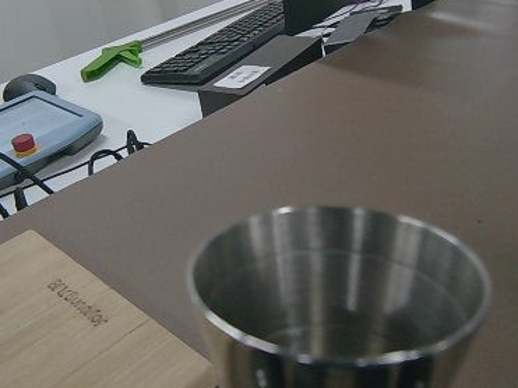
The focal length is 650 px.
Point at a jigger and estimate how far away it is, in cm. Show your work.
Location: (341, 314)
Endpoints: (204, 334), (472, 334)
Apparent size = 472 - 204 = 268 px
Real size: about 8.7 cm
Depth = focal length * real size / apparent size = 650 * 8.7 / 268 = 21.1 cm
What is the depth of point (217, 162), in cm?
63.2
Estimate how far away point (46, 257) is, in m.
0.49
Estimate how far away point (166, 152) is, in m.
0.67
